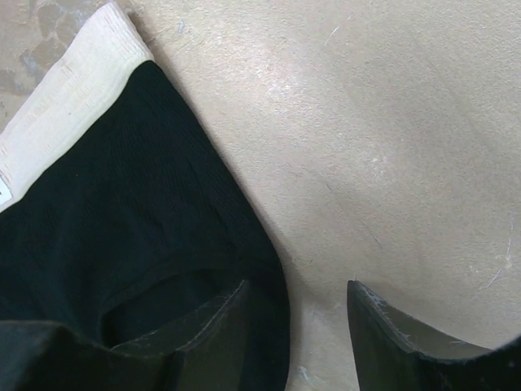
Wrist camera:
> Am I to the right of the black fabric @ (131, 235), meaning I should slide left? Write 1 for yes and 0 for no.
1
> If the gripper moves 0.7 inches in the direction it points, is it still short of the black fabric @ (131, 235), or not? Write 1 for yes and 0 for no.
1
